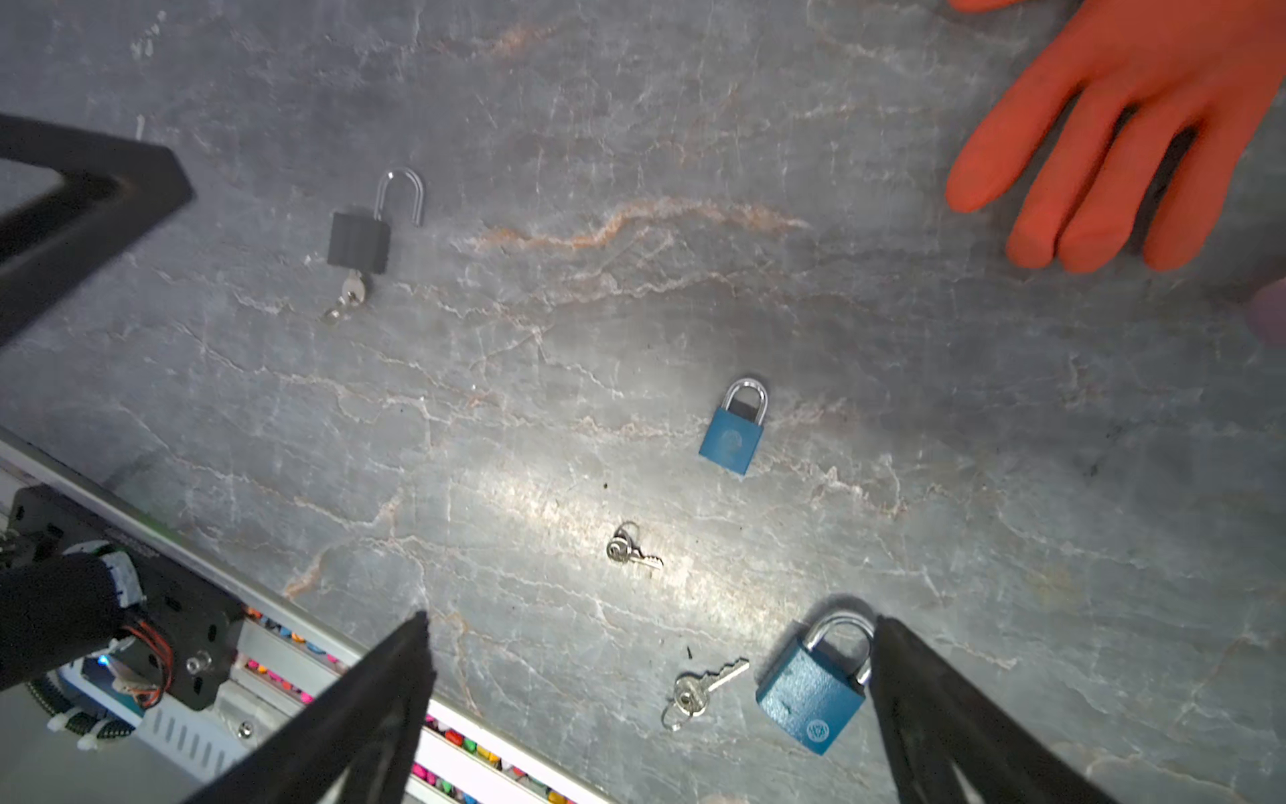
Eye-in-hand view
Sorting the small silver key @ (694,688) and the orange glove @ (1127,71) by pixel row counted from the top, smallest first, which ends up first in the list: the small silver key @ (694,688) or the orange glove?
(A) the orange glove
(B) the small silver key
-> A
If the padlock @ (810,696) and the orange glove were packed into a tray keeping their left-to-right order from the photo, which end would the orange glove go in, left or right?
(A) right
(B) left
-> A
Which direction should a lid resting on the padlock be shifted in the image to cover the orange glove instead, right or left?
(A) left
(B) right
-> B
